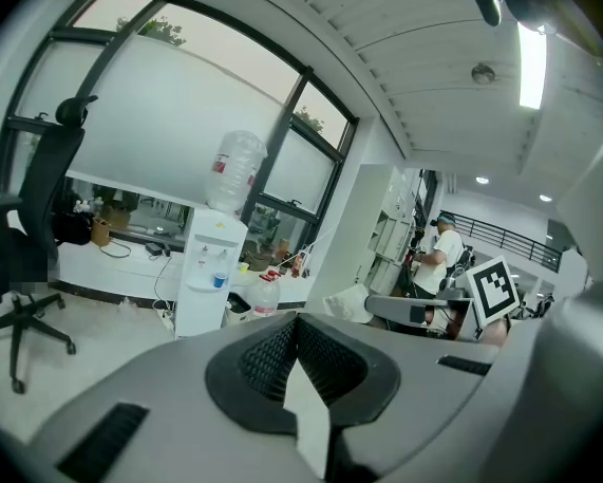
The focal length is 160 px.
In this picture, how far from the camera is the point at (346,268)?
(A) 5 ft
(B) 3 ft
(C) 2 ft
Answer:
A
In this picture, how far from the camera is the point at (290,117)?
(A) 4 ft
(B) 7 ft
(C) 3 ft
Answer:
A
Distance of the point at (433,206) from the lens?
(A) 7 ft
(B) 19 ft
(C) 12 ft
Answer:
B
Checking: how far is the point at (408,241) from my camera right now?
(A) 10 ft
(B) 5 ft
Answer:
B
What's the camera depth reading for the point at (297,266)?
Answer:
6 ft
What depth would a depth sensor at the camera report for the point at (354,119)?
(A) 12 ft
(B) 6 ft
Answer:
B
